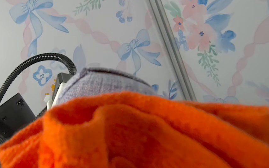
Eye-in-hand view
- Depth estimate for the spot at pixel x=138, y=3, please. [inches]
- About 32.1 in.
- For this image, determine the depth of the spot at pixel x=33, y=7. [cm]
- Somewhere near 62.5 cm.
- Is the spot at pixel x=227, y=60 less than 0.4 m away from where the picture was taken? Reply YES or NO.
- NO
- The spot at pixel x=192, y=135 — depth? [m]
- Estimated at 0.077 m.
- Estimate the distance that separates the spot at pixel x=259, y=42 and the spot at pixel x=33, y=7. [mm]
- I get 626 mm.
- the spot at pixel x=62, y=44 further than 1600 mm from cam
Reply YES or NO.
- NO
